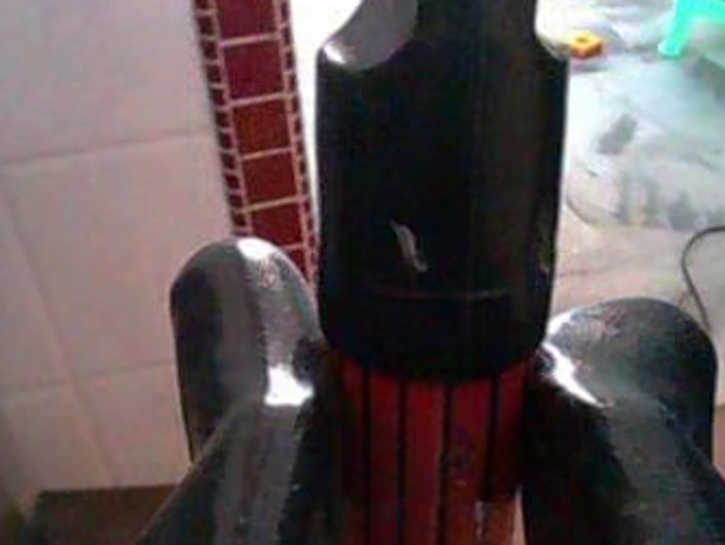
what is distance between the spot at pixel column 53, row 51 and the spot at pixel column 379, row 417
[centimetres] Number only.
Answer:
61.4
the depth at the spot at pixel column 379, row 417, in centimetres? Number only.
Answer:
8.5
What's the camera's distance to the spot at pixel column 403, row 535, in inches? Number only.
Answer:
3.6
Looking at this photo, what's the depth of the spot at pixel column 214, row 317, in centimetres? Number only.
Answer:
9.9
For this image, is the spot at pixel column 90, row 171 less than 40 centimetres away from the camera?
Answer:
no
